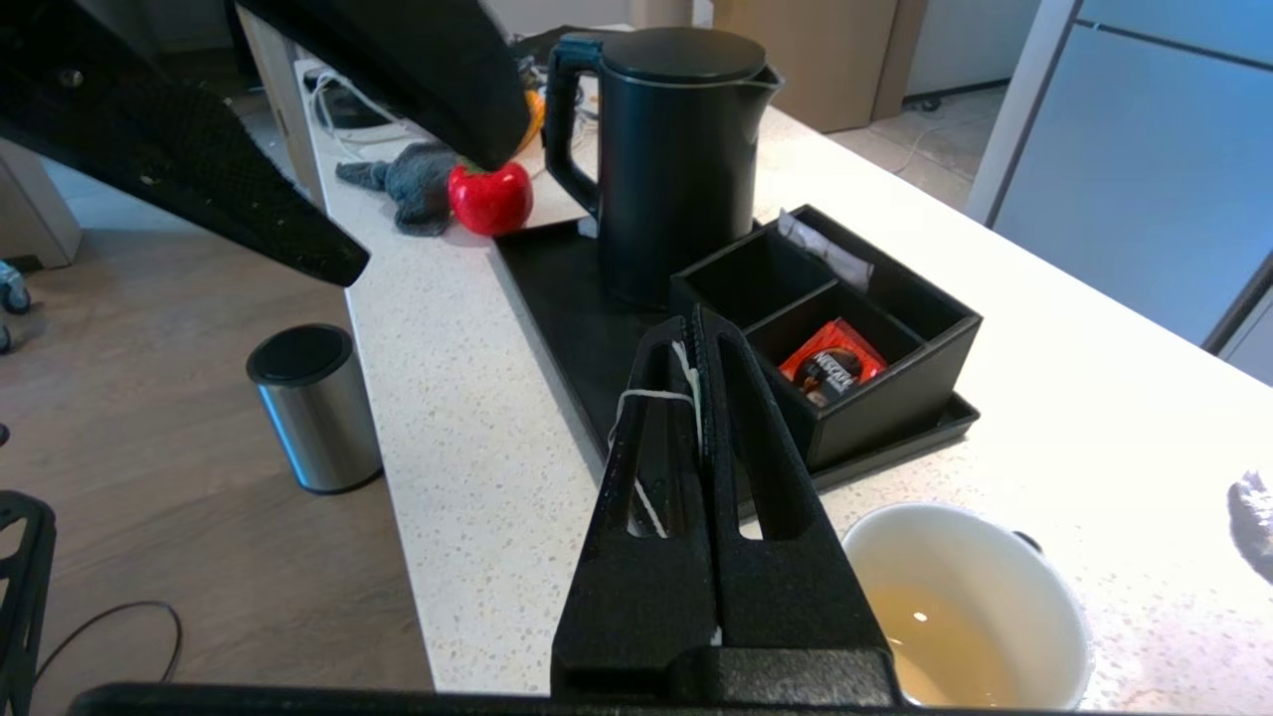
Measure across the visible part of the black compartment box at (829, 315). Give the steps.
Physical size ≈ 18.4 cm
Edge pixels: (757, 231), (926, 430)
Apparent size = √((926 - 757)² + (430 - 231)²) = 261 px
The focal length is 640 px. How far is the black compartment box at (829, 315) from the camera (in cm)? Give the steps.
Depth = focal length · physical size / apparent size = 640 · 18.4 / 261 = 45.1 cm
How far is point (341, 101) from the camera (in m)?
0.854
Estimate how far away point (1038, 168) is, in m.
1.576
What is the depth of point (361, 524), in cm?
141.3
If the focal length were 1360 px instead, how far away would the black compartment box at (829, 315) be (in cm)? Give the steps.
Depth = focal length · physical size / apparent size = 1360 · 18.4 / 261 = 95.9 cm
